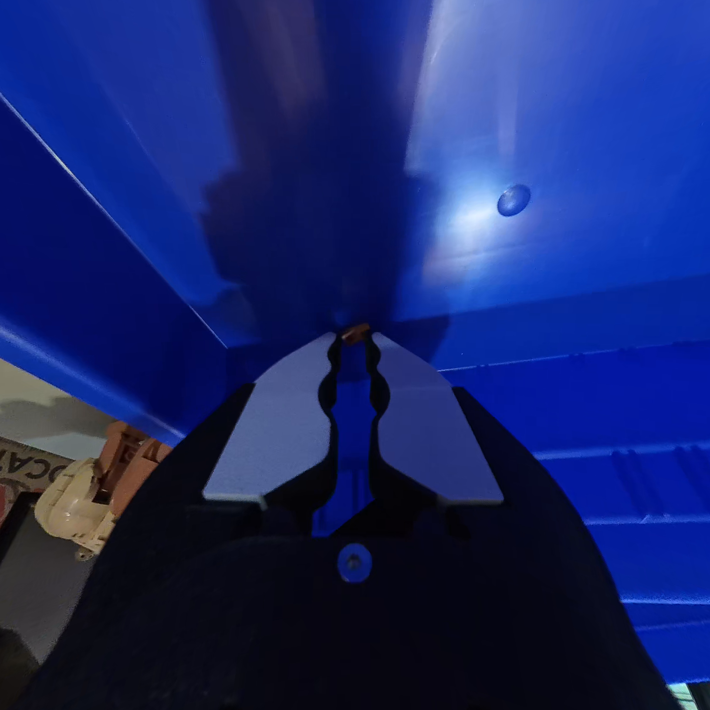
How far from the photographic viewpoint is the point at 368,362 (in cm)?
12.5

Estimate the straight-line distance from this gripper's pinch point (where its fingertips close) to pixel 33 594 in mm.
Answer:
777

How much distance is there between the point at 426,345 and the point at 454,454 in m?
0.084

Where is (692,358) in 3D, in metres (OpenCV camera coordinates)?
(0.161, 0.002, 0.142)

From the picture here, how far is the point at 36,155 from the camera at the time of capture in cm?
8.1

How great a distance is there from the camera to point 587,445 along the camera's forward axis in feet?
0.433

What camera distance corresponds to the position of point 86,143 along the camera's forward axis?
8.3 cm

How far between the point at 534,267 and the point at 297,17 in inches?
4.07

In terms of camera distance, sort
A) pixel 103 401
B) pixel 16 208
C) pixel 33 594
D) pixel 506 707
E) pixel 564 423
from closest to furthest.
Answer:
pixel 506 707
pixel 16 208
pixel 103 401
pixel 564 423
pixel 33 594

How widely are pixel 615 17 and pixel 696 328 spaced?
0.463 feet

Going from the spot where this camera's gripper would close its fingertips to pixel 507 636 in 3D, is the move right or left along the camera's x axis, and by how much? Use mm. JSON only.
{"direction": "right", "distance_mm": 22}

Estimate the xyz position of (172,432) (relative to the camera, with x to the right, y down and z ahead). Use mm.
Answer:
(-74, 32, 121)

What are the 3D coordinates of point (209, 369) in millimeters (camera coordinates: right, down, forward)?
(-69, 7, 141)

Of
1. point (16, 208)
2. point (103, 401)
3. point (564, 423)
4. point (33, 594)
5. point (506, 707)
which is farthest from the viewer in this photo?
point (33, 594)

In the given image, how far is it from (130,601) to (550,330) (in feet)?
0.550

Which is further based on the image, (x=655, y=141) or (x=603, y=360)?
(x=603, y=360)

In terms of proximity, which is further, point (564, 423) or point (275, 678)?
point (564, 423)

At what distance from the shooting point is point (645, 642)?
8.52 inches

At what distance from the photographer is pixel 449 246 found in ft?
0.354

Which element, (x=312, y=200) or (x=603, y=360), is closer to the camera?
(x=312, y=200)

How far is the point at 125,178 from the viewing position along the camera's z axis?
0.295 feet

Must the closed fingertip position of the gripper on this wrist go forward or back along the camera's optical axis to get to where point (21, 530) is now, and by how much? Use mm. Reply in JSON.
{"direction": "forward", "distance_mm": 388}

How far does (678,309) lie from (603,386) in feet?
0.141

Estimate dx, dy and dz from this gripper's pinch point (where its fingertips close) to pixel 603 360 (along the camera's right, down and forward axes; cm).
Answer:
(12.6, 1.1, 0.6)

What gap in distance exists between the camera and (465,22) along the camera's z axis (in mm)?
65

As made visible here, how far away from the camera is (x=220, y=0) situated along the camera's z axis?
63mm

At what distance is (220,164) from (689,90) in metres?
0.123
